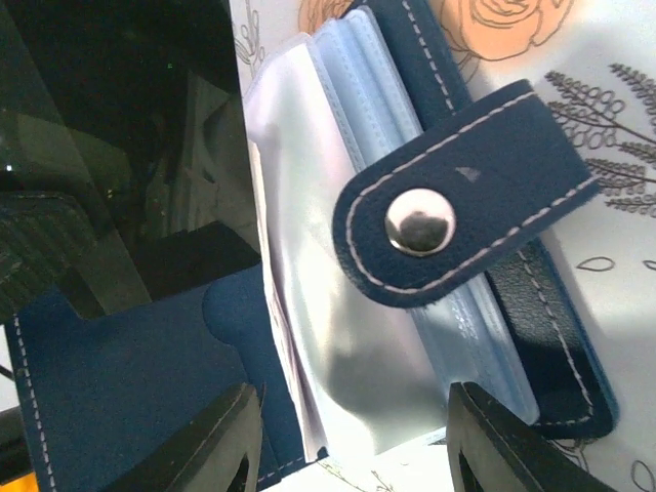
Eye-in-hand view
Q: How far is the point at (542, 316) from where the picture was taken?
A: 8.3 centimeters
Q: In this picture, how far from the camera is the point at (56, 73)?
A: 8.4 centimeters
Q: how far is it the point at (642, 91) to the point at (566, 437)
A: 6.5 centimeters
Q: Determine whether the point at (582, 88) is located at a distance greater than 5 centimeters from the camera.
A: yes
